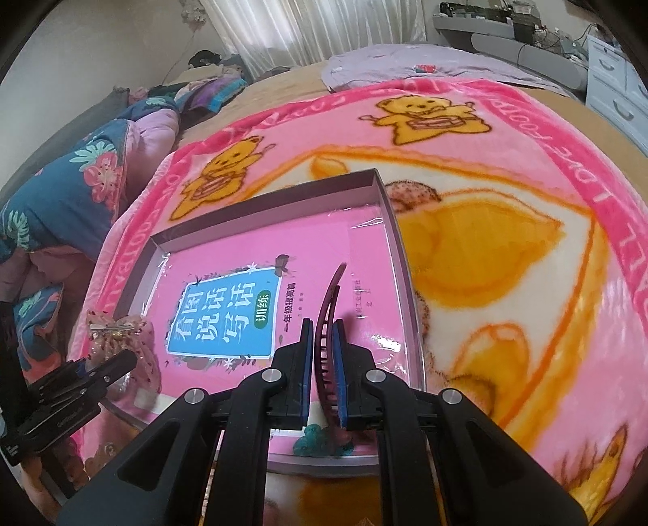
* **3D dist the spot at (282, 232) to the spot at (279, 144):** 0.23 m
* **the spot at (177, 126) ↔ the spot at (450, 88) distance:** 1.01 m
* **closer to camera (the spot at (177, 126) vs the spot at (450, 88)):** The spot at (450, 88)
